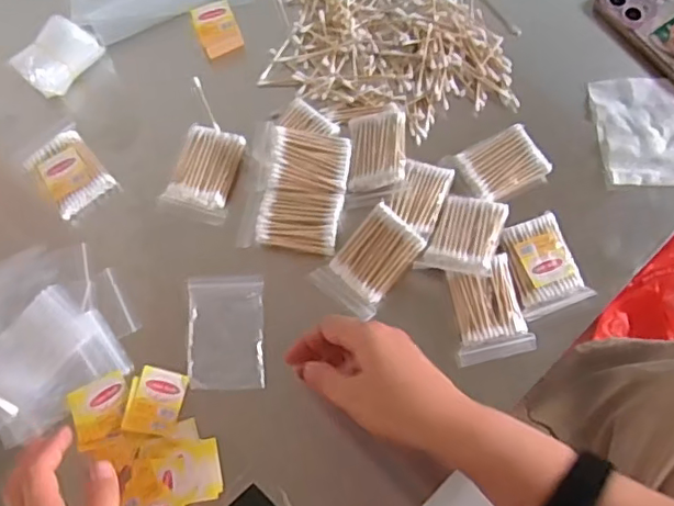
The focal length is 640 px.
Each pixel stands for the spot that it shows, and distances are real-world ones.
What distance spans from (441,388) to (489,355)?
16.2 centimetres

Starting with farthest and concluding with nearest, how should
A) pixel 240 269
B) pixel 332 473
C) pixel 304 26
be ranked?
pixel 304 26
pixel 240 269
pixel 332 473

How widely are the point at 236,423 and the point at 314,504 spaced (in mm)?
92

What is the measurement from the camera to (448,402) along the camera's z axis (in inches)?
15.00

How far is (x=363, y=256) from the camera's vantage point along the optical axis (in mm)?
560

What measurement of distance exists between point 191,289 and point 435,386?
0.874 ft

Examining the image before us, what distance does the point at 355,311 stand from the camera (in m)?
0.555

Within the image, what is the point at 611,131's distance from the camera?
608 mm

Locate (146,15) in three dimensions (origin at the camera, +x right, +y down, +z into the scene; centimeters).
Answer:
(-20.0, -24.9, 66.9)

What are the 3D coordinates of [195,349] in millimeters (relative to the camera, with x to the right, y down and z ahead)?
(-122, 84, 552)

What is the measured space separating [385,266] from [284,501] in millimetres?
211

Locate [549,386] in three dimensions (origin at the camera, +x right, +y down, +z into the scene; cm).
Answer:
(26.5, 16.7, 79.0)

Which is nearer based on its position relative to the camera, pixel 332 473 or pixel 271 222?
pixel 332 473

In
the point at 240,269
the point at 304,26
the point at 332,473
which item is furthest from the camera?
the point at 304,26

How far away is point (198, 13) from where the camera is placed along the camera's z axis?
25.76 inches

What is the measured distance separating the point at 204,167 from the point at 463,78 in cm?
26.8

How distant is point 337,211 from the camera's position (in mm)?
577

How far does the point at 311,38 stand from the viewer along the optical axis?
2.139ft

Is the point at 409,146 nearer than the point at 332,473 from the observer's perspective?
No

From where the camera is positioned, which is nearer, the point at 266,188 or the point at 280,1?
the point at 266,188

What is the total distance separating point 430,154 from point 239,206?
7.47 inches

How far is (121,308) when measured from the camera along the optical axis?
1.868 ft

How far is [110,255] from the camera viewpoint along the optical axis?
59.0 cm
